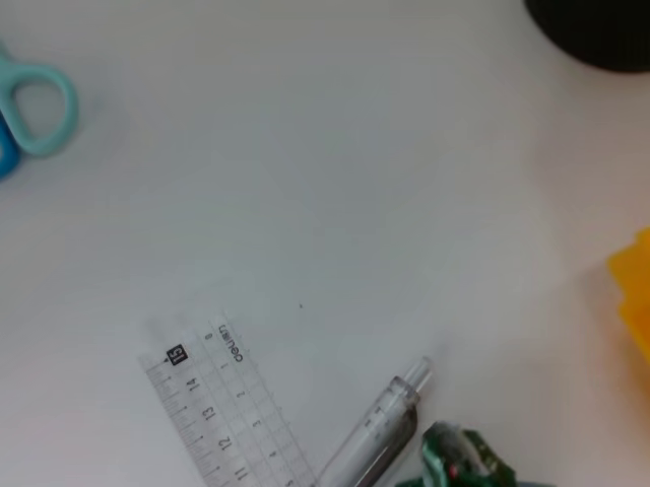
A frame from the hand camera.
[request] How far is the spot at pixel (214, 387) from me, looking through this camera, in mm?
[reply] It's roughly 206mm from the lens.
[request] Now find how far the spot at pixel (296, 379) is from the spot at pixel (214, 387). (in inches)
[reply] My estimate is 1.1in.
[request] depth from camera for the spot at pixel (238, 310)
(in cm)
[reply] Estimated at 21.3cm.
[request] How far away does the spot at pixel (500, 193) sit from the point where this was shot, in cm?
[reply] Close to 23.0cm.
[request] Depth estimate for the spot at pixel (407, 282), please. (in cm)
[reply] The spot at pixel (407, 282) sits about 21.9cm away.
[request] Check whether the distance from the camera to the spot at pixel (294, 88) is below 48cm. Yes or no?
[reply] yes
